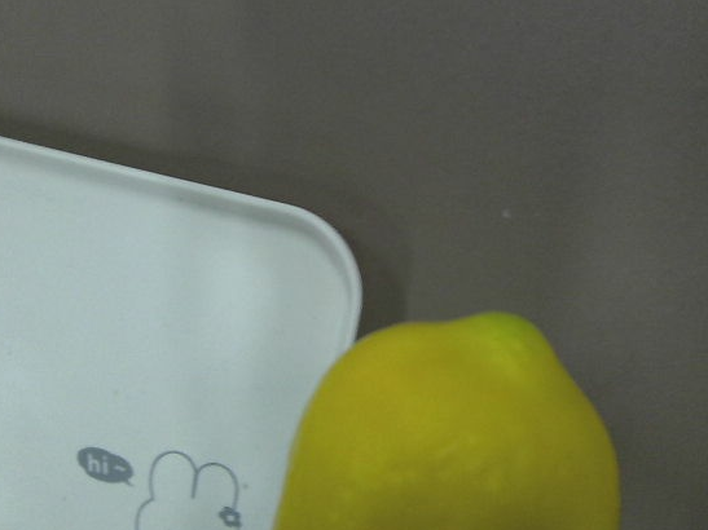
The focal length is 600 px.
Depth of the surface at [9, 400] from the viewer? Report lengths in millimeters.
283 mm
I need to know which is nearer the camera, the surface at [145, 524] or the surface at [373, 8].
the surface at [373, 8]
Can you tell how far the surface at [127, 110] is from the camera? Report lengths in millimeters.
245 mm
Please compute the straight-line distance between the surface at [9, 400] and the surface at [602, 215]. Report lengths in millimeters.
272 mm
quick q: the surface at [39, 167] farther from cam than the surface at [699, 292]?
yes
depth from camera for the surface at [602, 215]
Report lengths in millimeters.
212 mm
